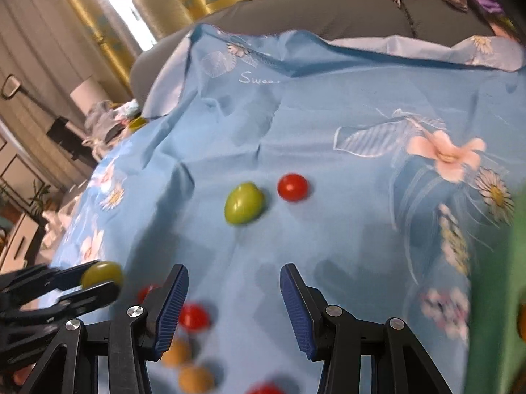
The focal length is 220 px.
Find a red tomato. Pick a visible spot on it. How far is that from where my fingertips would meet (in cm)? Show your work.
Where the fingertips would meet: pixel (236, 272), depth ≈ 12.9 cm
Red tomato: pixel (293, 185), depth ≈ 19.7 cm
Ahead = object depth − fingertip depth = 19.7 − 12.9 = 6.8 cm
Right of the fingertips ≈ 5.2 cm
Down from the fingertips ≈ -5.9 cm
Total distance = √(ahead² + right² + down²) = √(6.8² + 5.2² + (-5.9)²) = 10.4 cm
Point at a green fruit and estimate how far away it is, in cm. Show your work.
Pixel: (245, 202)
Edge pixels: (226, 221), (259, 189)
Size in the image = √((259 − 226)² + (221 − 189)²) = 46 px
Physical size ≈ 4.2 cm
Depth = focal length × physical size / size in the image = 220 × 4.2 / 46 = 20.1 cm
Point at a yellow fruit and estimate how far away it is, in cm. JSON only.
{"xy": [102, 272], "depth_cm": 15.3}
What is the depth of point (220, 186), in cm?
26.3
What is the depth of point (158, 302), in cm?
8.2
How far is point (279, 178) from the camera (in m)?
0.229
